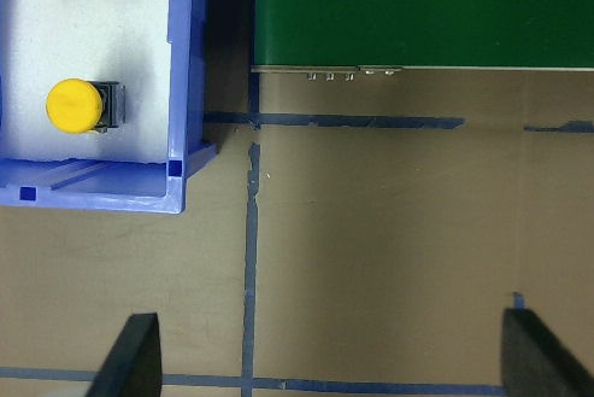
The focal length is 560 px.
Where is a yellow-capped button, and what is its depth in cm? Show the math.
Position in the image: (75, 103)
Edge pixels: (46, 106), (101, 106)
Size in pixels = 101 - 46 = 55 px
Real size: about 3.8 cm
Distance from the camera = focal length * real size / size in pixels = 560 * 3.8 / 55 = 38.7 cm
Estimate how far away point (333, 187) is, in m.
0.493
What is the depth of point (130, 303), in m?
0.501
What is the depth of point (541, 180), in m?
0.490
